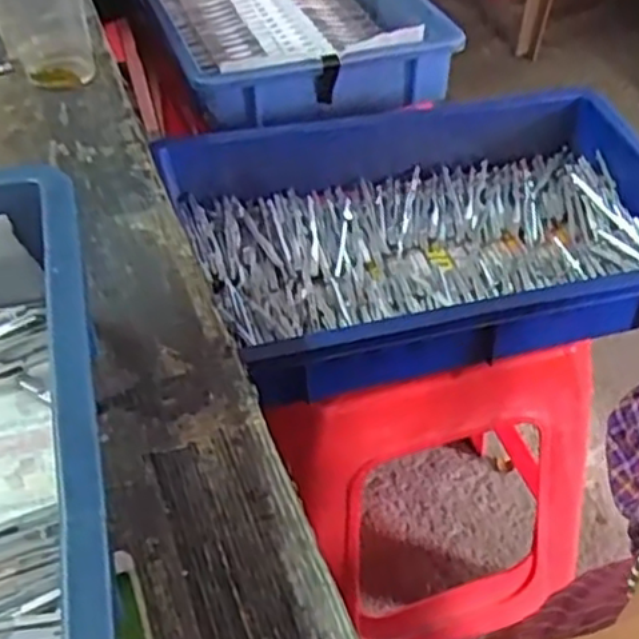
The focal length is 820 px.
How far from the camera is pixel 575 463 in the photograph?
29.20 inches

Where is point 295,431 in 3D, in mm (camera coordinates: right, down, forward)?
(-16, 85, 620)

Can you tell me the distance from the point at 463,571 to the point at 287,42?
670 mm

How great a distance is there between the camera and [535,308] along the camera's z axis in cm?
59.8

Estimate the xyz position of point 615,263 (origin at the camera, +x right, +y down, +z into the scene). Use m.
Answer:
(0.258, -0.049, 0.697)

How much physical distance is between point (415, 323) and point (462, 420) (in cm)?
12.9

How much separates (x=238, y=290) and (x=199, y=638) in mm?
397

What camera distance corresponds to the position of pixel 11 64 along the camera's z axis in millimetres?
653

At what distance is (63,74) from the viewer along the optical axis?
64.4cm

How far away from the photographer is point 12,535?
0.35 meters

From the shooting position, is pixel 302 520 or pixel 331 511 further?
pixel 331 511

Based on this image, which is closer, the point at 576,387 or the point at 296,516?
the point at 296,516

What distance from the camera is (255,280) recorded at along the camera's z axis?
0.71m

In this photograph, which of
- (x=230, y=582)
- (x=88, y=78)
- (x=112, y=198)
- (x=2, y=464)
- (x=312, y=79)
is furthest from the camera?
(x=312, y=79)

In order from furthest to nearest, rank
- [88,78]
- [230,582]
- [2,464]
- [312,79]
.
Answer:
1. [312,79]
2. [88,78]
3. [2,464]
4. [230,582]

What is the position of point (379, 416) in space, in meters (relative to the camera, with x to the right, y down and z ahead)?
(0.048, 0.078, 0.642)

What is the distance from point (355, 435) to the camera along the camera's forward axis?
641mm

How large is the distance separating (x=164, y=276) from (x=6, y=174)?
98 mm

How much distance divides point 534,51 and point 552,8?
10.3 cm

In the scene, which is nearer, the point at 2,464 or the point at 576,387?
the point at 2,464

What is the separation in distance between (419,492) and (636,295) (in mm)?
578

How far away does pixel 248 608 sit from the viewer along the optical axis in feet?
1.10

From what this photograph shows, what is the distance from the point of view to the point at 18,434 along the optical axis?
39.9cm
